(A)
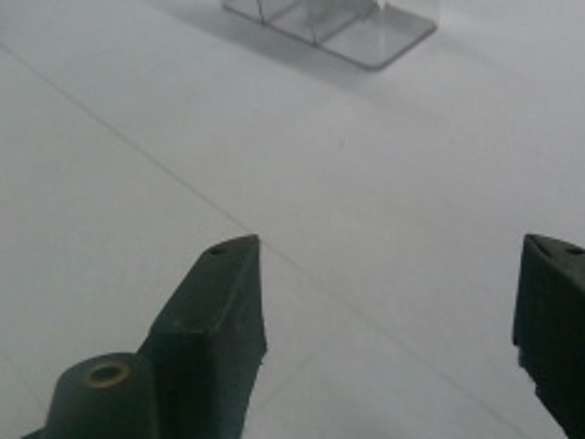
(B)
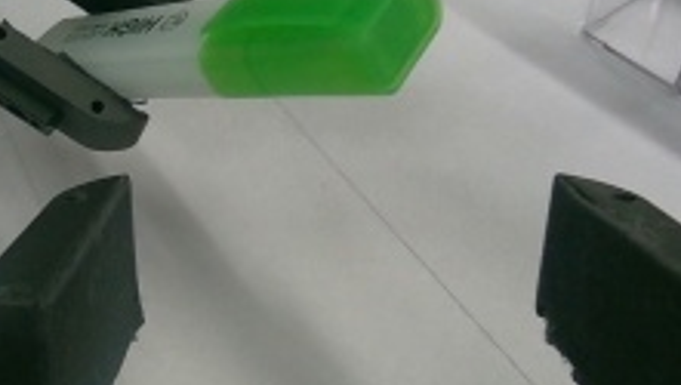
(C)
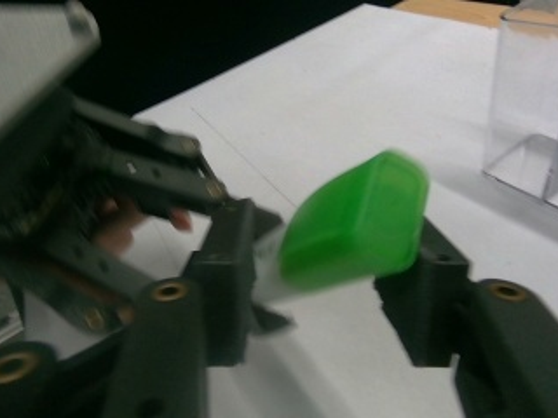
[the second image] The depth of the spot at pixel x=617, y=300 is 8.7 centimetres.
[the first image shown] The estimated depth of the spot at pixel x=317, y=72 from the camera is 28.2 centimetres.
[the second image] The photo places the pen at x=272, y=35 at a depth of 11.5 centimetres.
